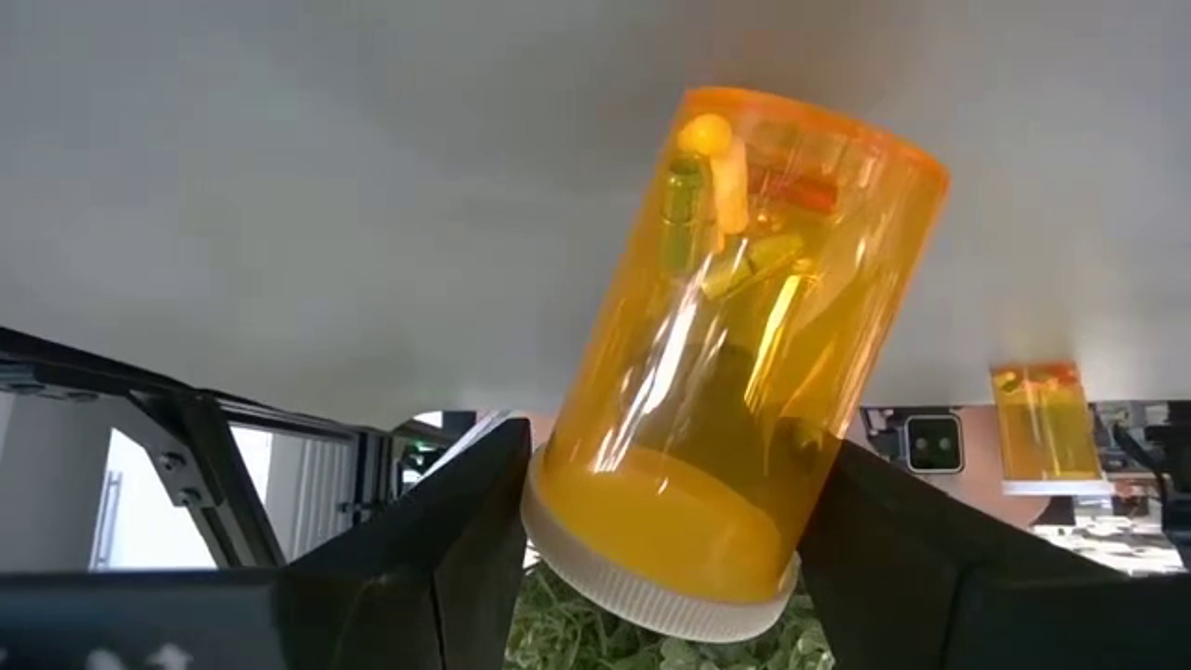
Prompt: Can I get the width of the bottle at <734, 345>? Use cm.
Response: approximately 3.7 centimeters

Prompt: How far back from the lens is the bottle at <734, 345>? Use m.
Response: approximately 0.076 meters

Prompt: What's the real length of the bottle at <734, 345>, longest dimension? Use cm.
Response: approximately 6.8 centimeters

